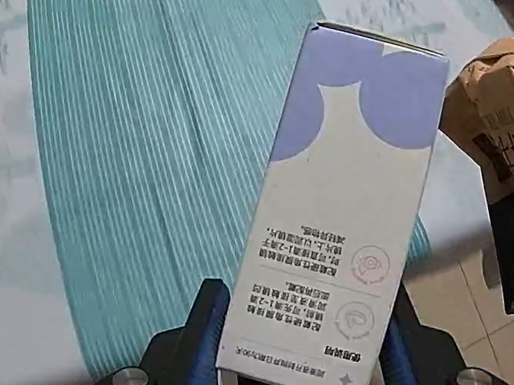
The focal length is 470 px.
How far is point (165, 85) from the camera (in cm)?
29.9
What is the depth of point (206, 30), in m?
0.32
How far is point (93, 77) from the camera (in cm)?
29.1
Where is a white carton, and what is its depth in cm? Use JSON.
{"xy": [335, 213], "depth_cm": 9.8}
